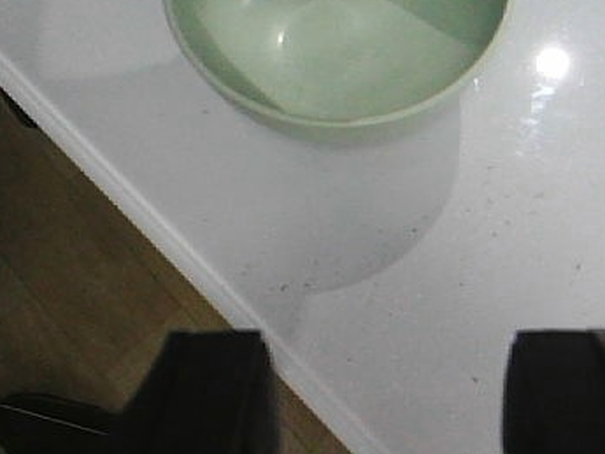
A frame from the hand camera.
### What distance is the point at column 262, row 4 from the camera at in cm? Leave out the unit.
35.7

### In this image, which is closer: the point at column 118, row 295 or the point at column 516, row 79?
point at column 516, row 79

### the depth at the point at column 255, row 156 in cm? Leave out the unit.
36.0

### Between the point at column 255, row 156 and the point at column 0, row 23, how far is it in cm? Leave out the unit.
13.2

### Depth reading at the point at column 405, row 272 in cm? Leave out the unit.
33.9

### When you look at this photo, can you tell me which of the two, the point at column 130, row 370 or the point at column 0, row 23, is positioned farther away from the camera that took it?
point at column 130, row 370

### The point at column 405, row 272 and the point at column 118, row 295: distance in cm? Leave out the unit.
82.1

